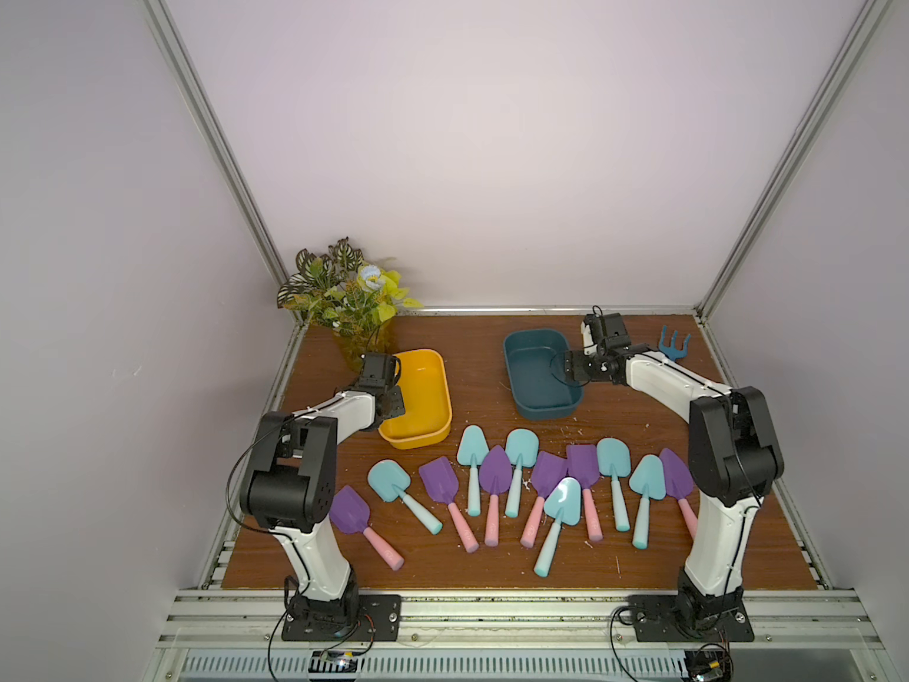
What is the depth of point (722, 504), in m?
0.550
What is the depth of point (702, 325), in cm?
122.8
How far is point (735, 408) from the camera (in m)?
0.573
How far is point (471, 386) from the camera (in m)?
1.076
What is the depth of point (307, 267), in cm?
99.7
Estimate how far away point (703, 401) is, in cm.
54.7
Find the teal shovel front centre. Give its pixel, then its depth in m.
(565, 492), 0.883 m
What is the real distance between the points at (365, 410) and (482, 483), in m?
0.334
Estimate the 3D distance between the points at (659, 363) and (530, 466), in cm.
38.0
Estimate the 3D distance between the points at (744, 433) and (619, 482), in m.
0.364
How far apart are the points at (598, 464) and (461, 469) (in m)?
0.295
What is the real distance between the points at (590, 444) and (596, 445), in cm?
1.2
